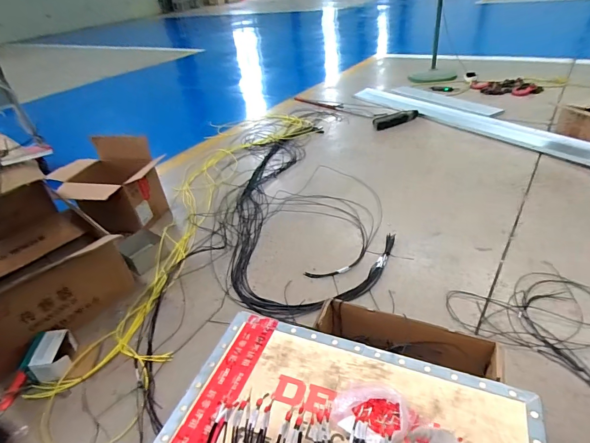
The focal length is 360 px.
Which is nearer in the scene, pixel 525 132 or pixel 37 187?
pixel 37 187

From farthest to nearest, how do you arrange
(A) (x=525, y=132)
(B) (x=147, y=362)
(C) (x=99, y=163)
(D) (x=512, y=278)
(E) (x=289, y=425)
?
1. (A) (x=525, y=132)
2. (C) (x=99, y=163)
3. (D) (x=512, y=278)
4. (B) (x=147, y=362)
5. (E) (x=289, y=425)

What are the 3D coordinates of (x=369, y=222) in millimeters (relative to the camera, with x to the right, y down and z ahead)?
(334, 5, 1598)

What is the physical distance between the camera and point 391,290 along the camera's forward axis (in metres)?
1.247

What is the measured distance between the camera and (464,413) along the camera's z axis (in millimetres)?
517

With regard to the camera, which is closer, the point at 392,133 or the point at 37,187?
the point at 37,187

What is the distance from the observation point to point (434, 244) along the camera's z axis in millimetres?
1435

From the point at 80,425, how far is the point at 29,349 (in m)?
0.290

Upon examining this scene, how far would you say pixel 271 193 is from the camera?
1.919 m

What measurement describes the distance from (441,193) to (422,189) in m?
0.097

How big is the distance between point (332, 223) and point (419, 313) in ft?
1.953

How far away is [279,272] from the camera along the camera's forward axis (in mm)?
1384

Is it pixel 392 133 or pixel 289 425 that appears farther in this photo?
pixel 392 133

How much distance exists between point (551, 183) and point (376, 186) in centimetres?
82.2

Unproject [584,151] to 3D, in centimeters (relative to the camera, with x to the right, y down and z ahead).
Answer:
(162.3, -39.0, 200.6)

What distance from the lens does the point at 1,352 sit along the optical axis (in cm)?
104.7

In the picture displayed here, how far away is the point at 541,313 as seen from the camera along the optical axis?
3.735 ft

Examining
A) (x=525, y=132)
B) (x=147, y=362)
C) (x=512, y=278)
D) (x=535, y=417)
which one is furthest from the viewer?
(x=525, y=132)

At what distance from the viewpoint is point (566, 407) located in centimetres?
89.5

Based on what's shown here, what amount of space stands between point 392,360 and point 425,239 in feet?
3.139

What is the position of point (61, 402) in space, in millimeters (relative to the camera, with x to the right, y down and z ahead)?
(-654, 508, 1006)

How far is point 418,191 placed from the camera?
182.3 cm

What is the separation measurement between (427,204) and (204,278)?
1078 mm
